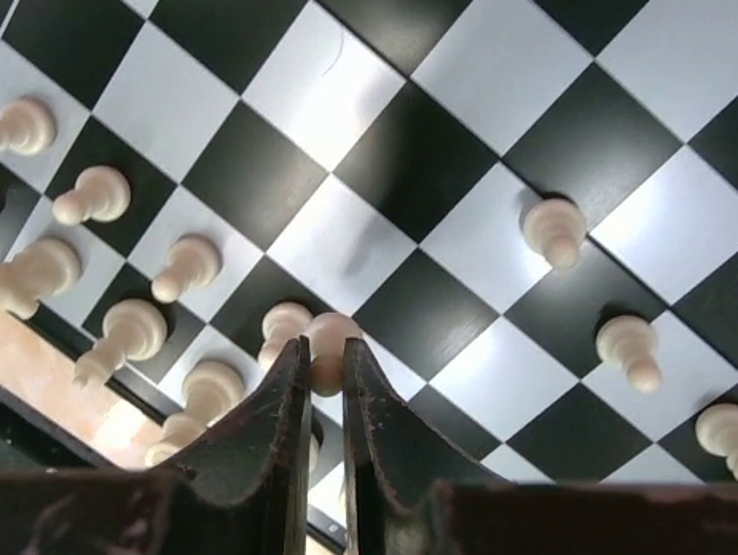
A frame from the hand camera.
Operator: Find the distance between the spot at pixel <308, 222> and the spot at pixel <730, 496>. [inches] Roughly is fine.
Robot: 6 inches
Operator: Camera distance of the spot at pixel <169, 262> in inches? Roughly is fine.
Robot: 7 inches
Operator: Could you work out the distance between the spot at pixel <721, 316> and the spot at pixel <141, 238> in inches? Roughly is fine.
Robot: 7 inches
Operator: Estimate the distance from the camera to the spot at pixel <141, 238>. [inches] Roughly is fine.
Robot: 7 inches
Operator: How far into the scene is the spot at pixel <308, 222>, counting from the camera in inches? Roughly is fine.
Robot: 7 inches
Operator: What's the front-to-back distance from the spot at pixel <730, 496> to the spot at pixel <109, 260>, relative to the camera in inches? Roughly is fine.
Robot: 6 inches
